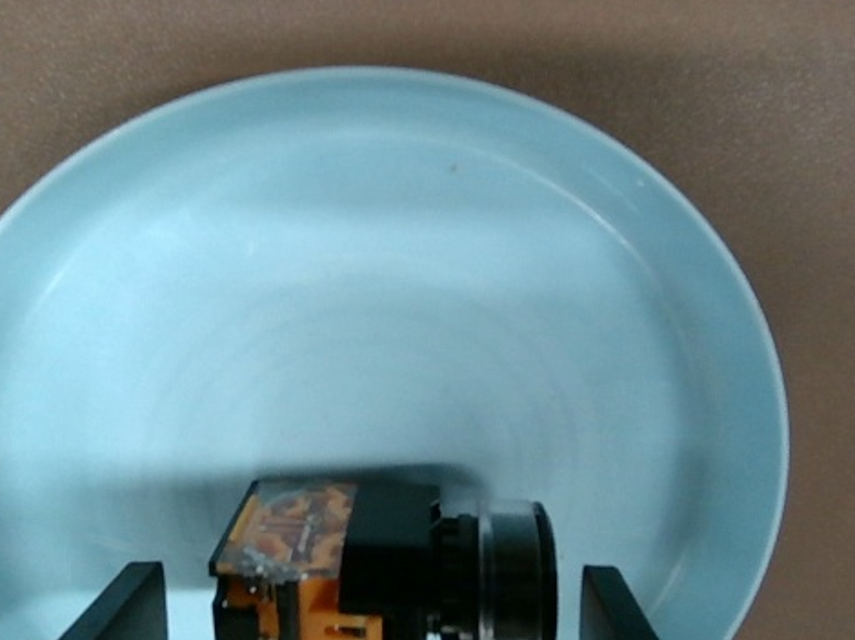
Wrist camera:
### image from the wrist: is it up or down to get on the light blue plate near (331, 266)
Up

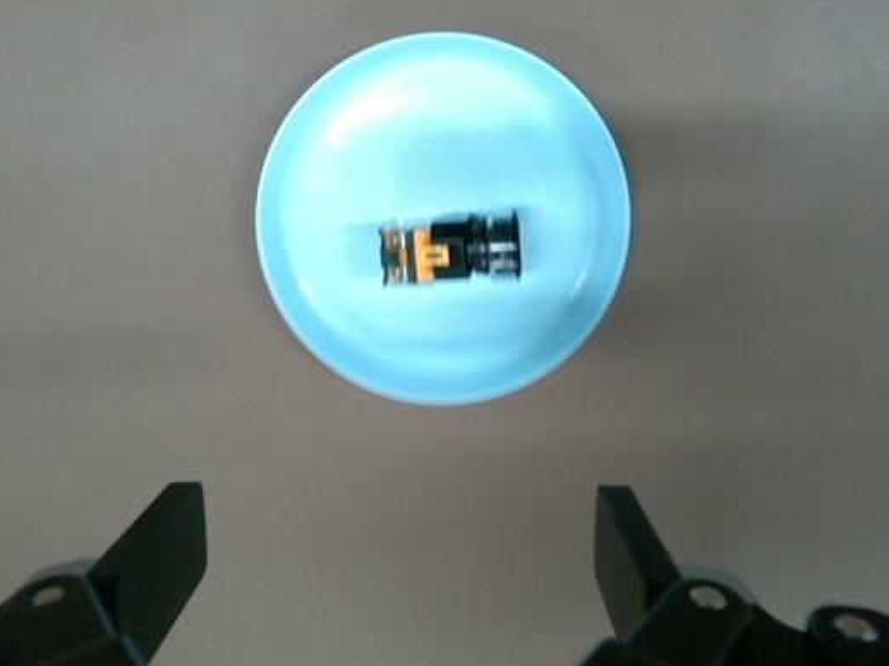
### image from the wrist: is it up or down to get on the light blue plate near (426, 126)
Up

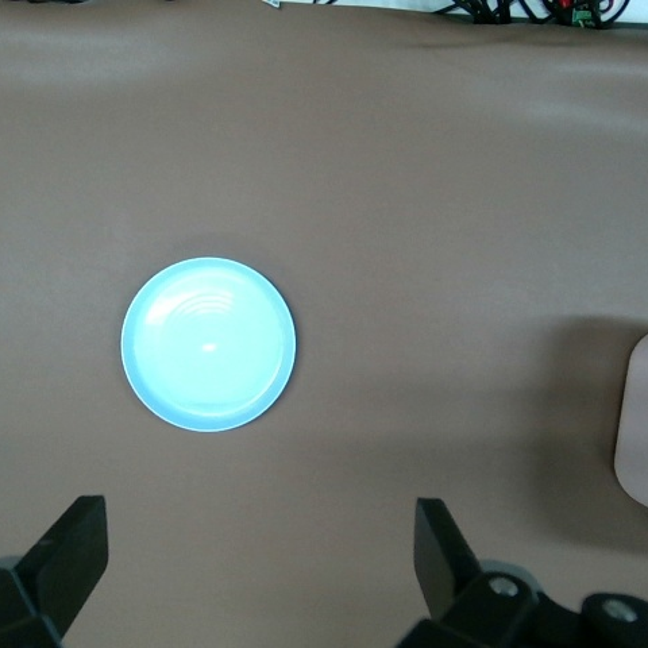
### image from the wrist: is it up or down to get on the light blue plate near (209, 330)
Up

